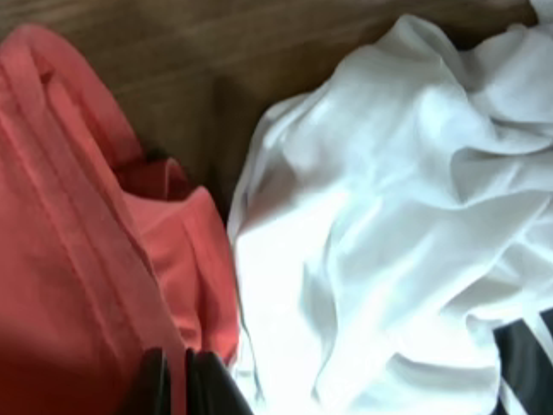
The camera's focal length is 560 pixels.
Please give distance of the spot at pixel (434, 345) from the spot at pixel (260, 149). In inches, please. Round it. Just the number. 4
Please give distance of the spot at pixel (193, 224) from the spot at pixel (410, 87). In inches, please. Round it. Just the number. 3
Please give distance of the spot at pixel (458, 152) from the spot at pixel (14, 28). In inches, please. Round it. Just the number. 5
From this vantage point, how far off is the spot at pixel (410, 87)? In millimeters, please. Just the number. 149
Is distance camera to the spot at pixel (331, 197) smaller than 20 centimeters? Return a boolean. true
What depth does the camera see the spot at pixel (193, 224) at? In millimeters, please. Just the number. 186
